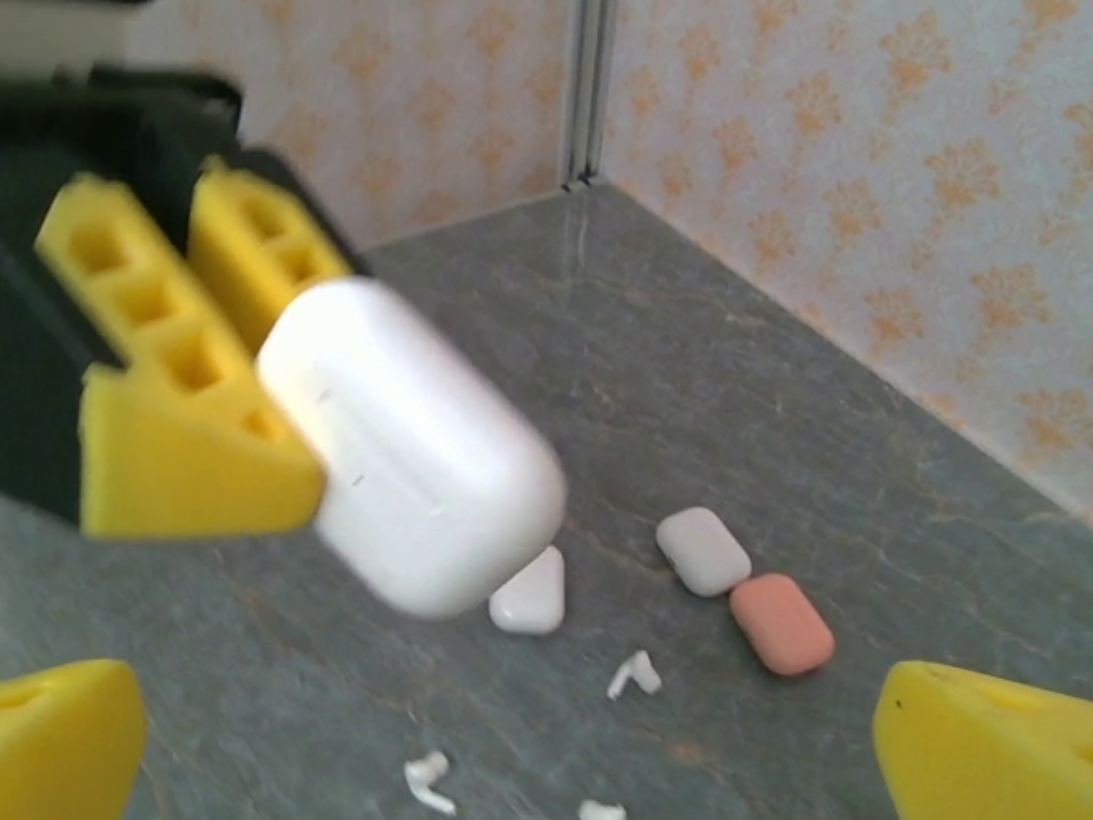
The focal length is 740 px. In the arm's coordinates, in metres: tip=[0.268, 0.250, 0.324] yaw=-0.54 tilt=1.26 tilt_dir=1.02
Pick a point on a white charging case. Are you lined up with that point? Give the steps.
White charging case: pixel (445, 496)
Spot straight below the gripper: below the picture
Error right in the picture ≈ -0.010 m
Error up in the picture ≈ 0.032 m
Picture right, in the arm's axes = (cos(yaw), sin(yaw)) = (cos(-0.54), sin(-0.54)) = (0.858, -0.514)
Picture up, in the arm's axes = (-sin(yaw), cos(yaw)) = (0.514, 0.858)
Move = error right × picture right + error up × picture up = -0.010 × (0.858, -0.514) + 0.032 × (0.514, 0.858) = (0.008, 0.033) m
Target = tip + move = (0.268, 0.250) + (0.008, 0.033) = (0.276, 0.283) m
Distance to move = √(0.008² + 0.033²) = 0.034 m
Lined up (within 0.02 m)? 0.034 ≥ 0.02, so no
